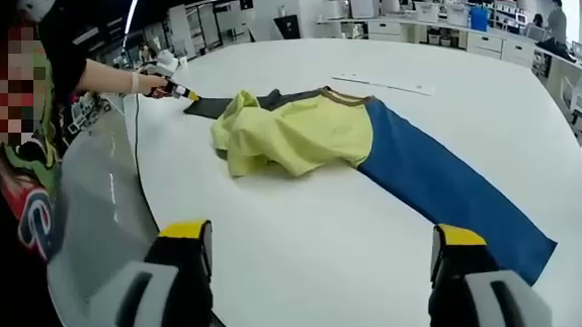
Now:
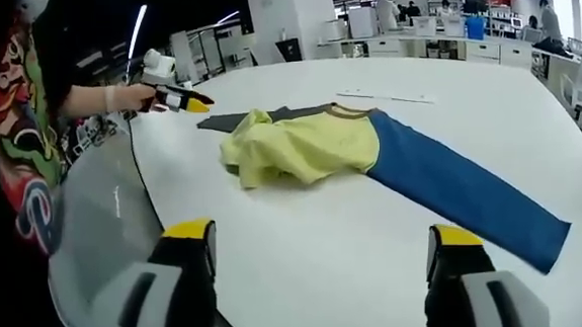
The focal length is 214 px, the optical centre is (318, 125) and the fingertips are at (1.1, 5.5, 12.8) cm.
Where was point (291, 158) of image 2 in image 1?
[281, 150]
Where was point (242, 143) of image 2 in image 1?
[231, 129]
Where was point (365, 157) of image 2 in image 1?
[358, 150]
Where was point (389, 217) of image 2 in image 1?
[377, 216]
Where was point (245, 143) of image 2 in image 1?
[234, 131]
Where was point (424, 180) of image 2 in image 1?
[415, 180]
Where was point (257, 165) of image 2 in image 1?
[246, 154]
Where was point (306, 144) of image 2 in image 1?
[296, 134]
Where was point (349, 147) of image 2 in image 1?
[342, 137]
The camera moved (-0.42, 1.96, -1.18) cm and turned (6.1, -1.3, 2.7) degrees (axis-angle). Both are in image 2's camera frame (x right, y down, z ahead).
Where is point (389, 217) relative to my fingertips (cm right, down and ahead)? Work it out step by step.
In image 1: (377, 216)
Lens distortion: large, but it has little effect on this depth
With the camera's turn undone = (377, 216) rotated by (-6.1, 1.3, -2.7) degrees = (391, 242)
Parallax in y = 242 − 217 = 25 px
Pixels from centre = 242 − 125 = 117 px
Depth = (focal length × move down − pixels from centre × move ahead) ÷ parallax = (214 × 1.96 − 117 × (-1.18)) ÷ 25 = (419.44 − (-138.06)) ÷ 25 = 557.5 ÷ 25 = 22.3 cm
Right of the camera ≈ 8.2 cm
Down from the camera ≈ 10.7 cm
Offset = (right, down, depth) − fingertips = (8.2, 10.7, 22.3) − (1.1, 5.5, 12.8) = (7.1, 5.2, 9.5) cm
Is that point where the fingertips would close? no
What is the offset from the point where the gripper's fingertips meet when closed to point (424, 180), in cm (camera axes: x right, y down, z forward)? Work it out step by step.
In image 1: (415, 180)
Lens distortion: too large to triangulate
Estimated depth ≈ 26.3 cm
Right of the camera ≈ 14.7 cm
Down from the camera ≈ 7.6 cm
Offset = (right, down, depth) − fingertips = (14.7, 7.6, 26.3) − (1.1, 5.5, 12.8) = (13.6, 2.1, 13.5) cm
Is that point where the fingertips would close? no
